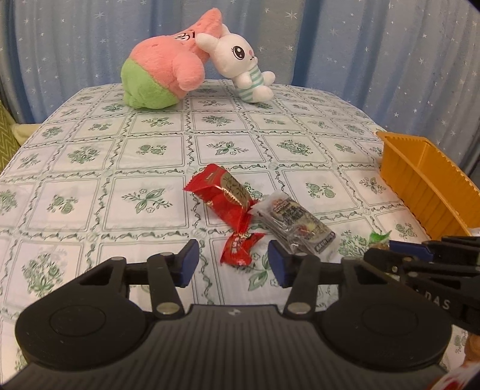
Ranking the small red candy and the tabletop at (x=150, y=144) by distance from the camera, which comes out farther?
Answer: tabletop
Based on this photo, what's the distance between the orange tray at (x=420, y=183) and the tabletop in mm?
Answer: 361
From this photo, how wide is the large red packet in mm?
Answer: 34
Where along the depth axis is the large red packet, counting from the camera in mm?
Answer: 189
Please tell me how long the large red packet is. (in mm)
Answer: 62
